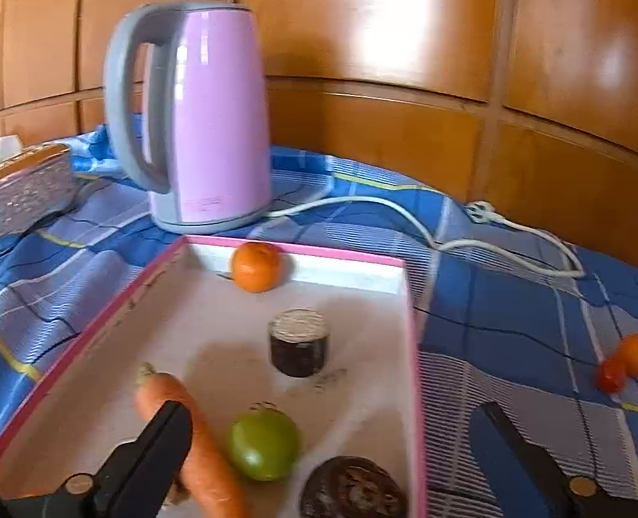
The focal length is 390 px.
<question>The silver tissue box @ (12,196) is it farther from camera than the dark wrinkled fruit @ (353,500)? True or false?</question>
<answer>True</answer>
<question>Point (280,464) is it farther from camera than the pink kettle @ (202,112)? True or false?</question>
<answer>False</answer>
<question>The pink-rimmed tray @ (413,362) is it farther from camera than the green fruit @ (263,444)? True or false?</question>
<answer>True</answer>
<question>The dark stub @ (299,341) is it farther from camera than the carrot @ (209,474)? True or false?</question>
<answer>True</answer>
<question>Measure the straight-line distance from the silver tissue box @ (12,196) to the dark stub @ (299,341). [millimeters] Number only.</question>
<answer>417</answer>
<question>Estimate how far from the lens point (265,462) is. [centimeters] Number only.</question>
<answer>14.2</answer>
